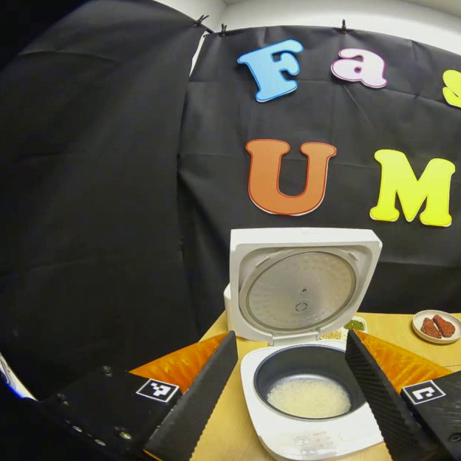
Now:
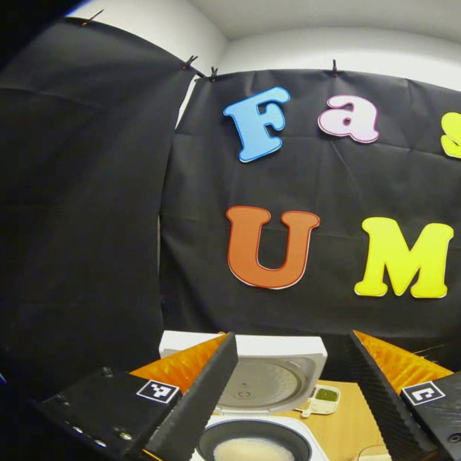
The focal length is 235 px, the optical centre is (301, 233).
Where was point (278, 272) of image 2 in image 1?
[298, 199]
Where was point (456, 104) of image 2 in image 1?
[456, 64]
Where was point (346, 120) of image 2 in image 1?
[357, 69]
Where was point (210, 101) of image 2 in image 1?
[222, 52]
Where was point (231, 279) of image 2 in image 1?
[251, 208]
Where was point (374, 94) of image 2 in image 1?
[382, 50]
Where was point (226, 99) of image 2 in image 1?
[239, 50]
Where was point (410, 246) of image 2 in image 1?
[417, 176]
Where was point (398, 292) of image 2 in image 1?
[409, 218]
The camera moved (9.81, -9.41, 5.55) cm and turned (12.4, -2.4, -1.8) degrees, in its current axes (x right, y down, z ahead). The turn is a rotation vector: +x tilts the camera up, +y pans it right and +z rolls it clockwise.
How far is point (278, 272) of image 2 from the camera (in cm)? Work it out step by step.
In image 1: (298, 199)
Lens distortion: too large to triangulate
Depth by eye ~ 73.4 cm
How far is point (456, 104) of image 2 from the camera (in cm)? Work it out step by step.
In image 1: (456, 64)
Lens distortion: too large to triangulate
Depth by eye ~ 63.0 cm
